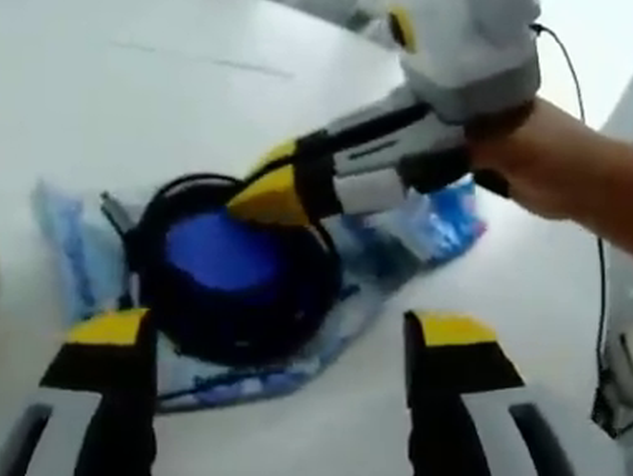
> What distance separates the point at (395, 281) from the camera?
231 mm.
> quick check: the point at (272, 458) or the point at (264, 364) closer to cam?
The point at (272, 458).
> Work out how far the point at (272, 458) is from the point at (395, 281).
139 mm.
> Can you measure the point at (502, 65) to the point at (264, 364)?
172 mm.
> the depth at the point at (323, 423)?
153 mm.
